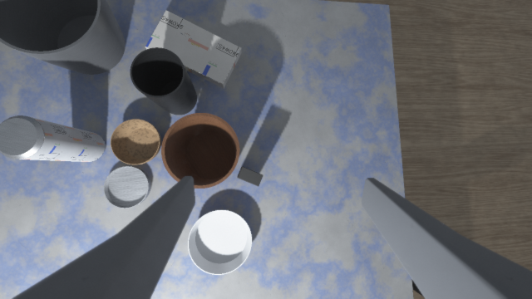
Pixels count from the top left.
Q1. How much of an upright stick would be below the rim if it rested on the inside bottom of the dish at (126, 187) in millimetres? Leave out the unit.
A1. 10

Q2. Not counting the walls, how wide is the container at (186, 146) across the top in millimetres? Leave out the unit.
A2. 96

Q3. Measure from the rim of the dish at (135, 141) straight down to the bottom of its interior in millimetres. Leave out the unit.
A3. 29

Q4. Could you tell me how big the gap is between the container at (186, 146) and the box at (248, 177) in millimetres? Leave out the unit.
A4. 9

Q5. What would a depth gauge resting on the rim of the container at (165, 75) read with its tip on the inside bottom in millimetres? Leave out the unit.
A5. 107

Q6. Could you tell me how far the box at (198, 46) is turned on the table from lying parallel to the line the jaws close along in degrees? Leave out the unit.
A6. 24

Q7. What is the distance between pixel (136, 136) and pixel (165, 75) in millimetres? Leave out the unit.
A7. 123

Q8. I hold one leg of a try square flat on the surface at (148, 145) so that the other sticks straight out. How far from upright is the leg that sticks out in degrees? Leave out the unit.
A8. 0

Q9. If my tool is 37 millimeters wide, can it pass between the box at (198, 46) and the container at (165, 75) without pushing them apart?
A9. No

